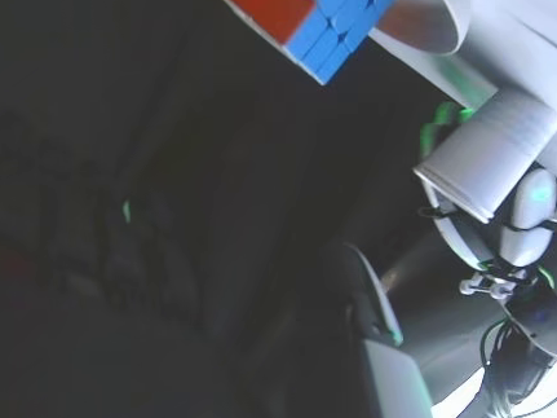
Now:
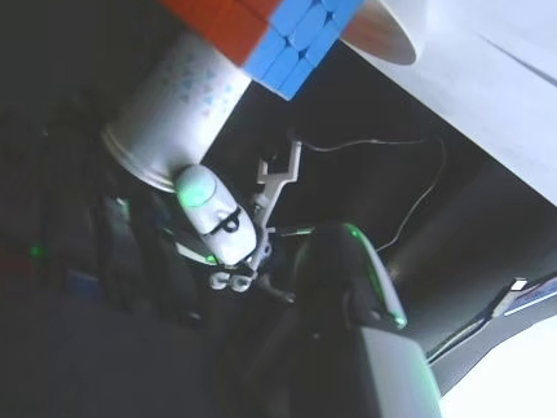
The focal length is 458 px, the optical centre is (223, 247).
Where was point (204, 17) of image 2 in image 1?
out of view
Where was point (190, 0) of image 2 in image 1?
out of view
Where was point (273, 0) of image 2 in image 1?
out of view
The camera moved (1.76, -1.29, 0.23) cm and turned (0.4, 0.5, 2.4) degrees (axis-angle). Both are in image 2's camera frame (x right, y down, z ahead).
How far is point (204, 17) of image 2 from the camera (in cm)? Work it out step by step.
Match in image 1: out of view, so can't triangulate
Depth: about 24.8 cm
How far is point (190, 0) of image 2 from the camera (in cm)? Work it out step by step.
Match in image 1: out of view, so can't triangulate
Depth: about 25.0 cm
